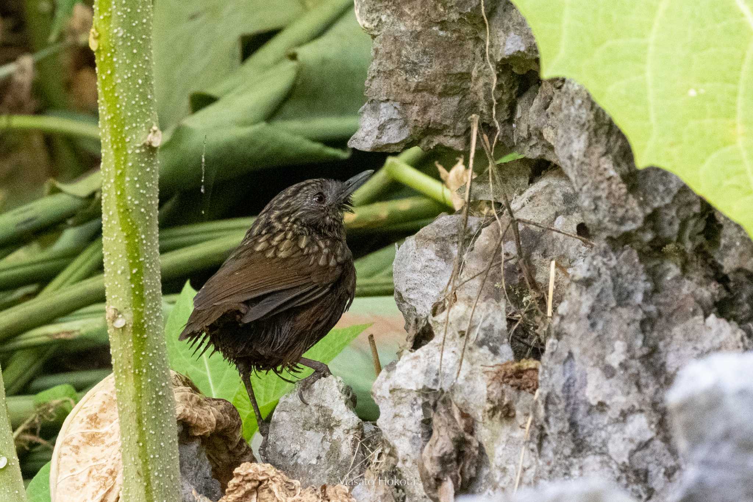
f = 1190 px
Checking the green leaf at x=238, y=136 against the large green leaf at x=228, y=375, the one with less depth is the large green leaf.
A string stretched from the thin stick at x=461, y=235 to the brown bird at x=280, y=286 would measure 155 millimetres.
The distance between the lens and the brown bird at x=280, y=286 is 673 millimetres.
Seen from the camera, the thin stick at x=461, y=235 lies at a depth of 552 millimetres.
